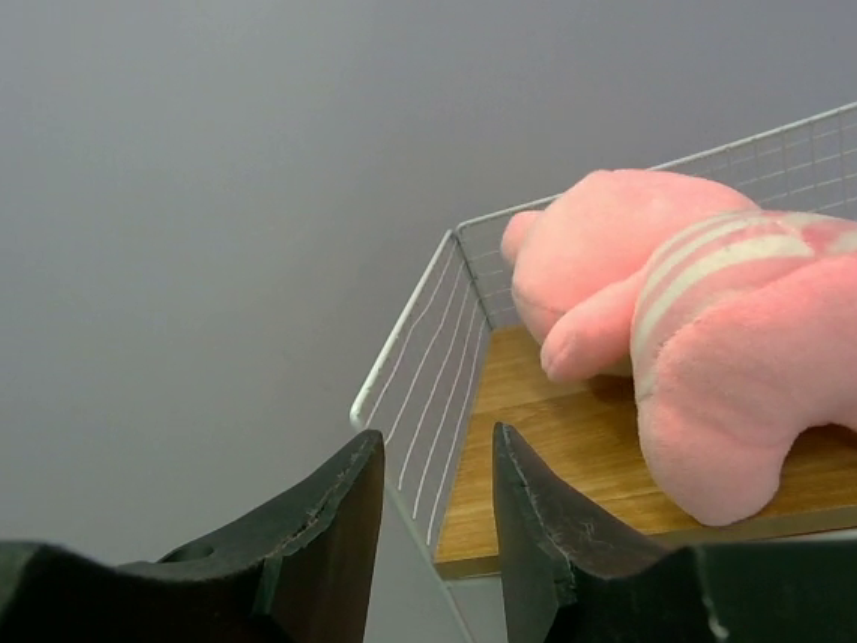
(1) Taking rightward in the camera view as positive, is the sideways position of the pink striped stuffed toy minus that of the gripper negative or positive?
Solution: Positive.
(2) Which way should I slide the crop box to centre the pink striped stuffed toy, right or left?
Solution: Right.
